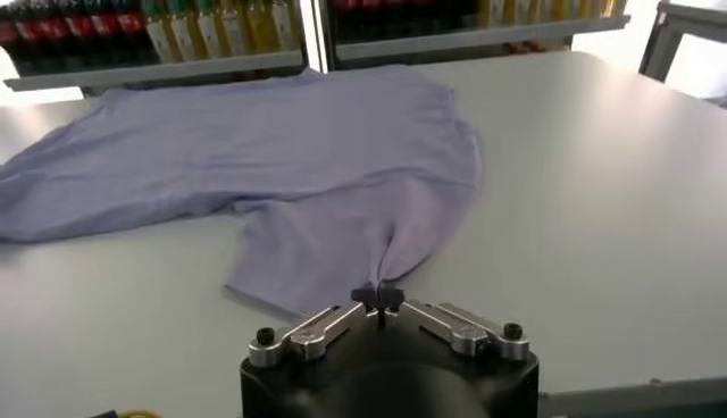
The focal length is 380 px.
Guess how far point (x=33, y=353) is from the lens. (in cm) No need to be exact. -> It's 23 centimetres away.
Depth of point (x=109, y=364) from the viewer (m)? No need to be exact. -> 0.22 metres, roughly.
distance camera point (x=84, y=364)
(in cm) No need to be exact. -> 23 centimetres, roughly.
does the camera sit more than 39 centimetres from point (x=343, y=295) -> No
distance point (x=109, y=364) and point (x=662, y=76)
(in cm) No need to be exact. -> About 133 centimetres, straight-line.
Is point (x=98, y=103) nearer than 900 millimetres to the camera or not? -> Yes
